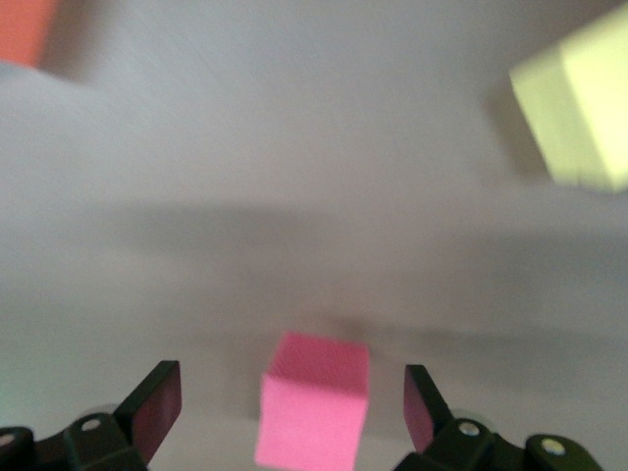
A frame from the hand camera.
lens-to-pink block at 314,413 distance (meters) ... 0.211
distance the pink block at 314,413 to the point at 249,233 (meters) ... 0.119
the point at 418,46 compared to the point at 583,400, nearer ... point at 418,46
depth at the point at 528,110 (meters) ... 0.211
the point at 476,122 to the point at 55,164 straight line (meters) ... 0.279
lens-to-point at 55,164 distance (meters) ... 0.262
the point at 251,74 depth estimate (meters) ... 0.231
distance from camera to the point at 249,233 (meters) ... 0.255
